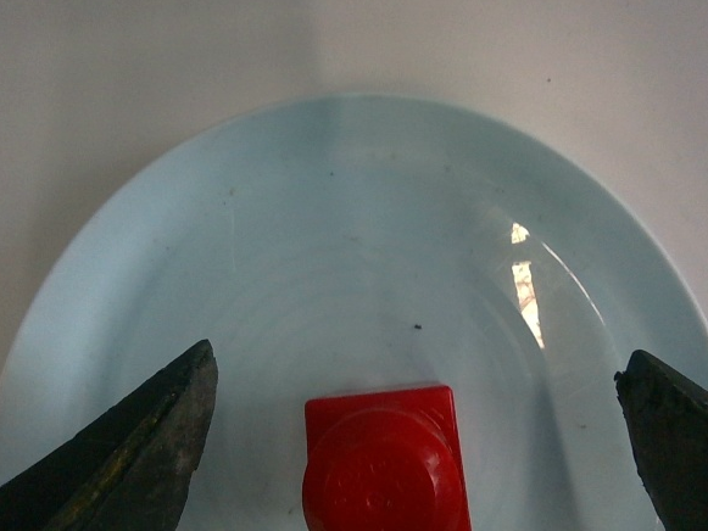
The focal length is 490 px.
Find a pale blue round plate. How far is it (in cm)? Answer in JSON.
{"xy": [343, 227], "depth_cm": 14.6}
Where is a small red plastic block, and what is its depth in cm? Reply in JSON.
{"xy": [386, 459], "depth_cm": 8.4}
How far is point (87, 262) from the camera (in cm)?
14.0
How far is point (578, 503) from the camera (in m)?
0.122
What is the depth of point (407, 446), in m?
0.076
